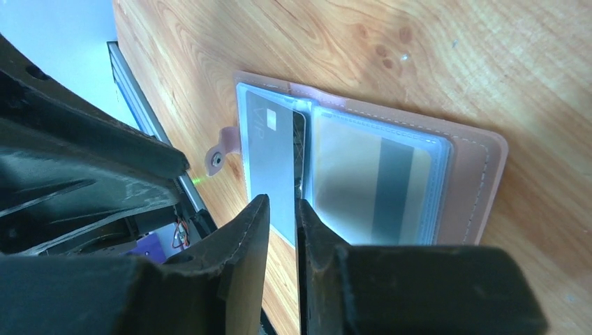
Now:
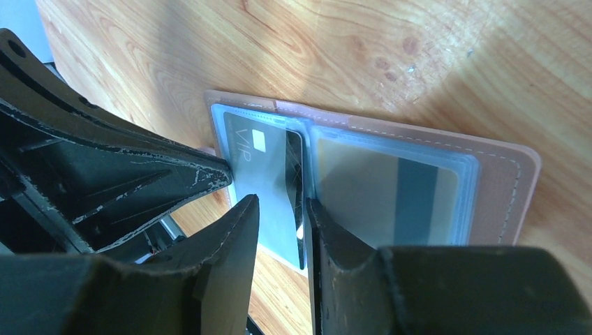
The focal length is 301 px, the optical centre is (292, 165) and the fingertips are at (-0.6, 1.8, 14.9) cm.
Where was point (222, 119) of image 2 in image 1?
[244, 98]
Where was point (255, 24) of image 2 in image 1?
[280, 11]
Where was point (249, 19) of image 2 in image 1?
[275, 6]
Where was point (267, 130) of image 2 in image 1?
[278, 110]
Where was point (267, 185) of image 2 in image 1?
[274, 161]
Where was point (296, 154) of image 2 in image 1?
[299, 133]
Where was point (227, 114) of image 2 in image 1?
[248, 93]
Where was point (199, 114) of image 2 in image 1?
[228, 93]
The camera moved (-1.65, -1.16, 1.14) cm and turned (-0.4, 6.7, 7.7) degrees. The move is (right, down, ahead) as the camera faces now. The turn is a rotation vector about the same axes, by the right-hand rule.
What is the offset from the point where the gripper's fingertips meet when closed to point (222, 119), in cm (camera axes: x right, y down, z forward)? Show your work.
In image 1: (244, 98)
Lens distortion: small
Without the rotation = (244, 98) rotated by (0.4, -6.7, -7.7) degrees = (198, 104)
Parallax in x = 198 - 222 = -24 px
Pixels from centre = 198 - 292 = -94 px
Depth = (focal length * move right - pixels from centre * move ahead) / parallax = (301 * (-1.65) - (-94) * 1.14) / (-24) = (-496.65 - (-107.16)) / (-24) = -389.49 / (-24) = 16.2 cm
Right of the camera = (x - centre x) * depth / focal length = (222 - 292) * 16.2 / 301 = -3.8 cm
Down from the camera = (y - centre y) * depth / focal length = (119 - 165) * 16.2 / 301 = -2.5 cm
From the fingertips = (right, down, depth) - fingertips = (-3.8, -2.5, 16.2) - (-0.6, 1.8, 14.9) = (-3.2, -4.3, 1.3) cm
Is that point where the fingertips would close? no
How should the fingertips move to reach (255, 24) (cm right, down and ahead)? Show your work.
In image 1: (280, 11)
Lens distortion: small
Without the rotation = (280, 11) rotated by (0.4, -6.7, -7.7) degrees = (223, 11)
Parallax in x = 223 - 255 = -32 px
Pixels from centre = 223 - 292 = -69 px
Depth = (focal length * move right - pixels from centre * move ahead) / parallax = (301 * (-1.65) - (-69) * 1.14) / (-32) = (-496.65 - (-78.66)) / (-32) = -417.99 / (-32) = 13.1 cm
Right of the camera = (x - centre x) * depth / focal length = (255 - 292) * 13.1 / 301 = -1.6 cm
Down from the camera = (y - centre y) * depth / focal length = (24 - 165) * 13.1 / 301 = -6.1 cm
From the fingertips = (right, down, depth) - fingertips = (-1.6, -6.1, 13.1) - (-0.6, 1.8, 14.9) = (-1.0, -7.9, -1.8) cm
Is that point where the fingertips would close? no
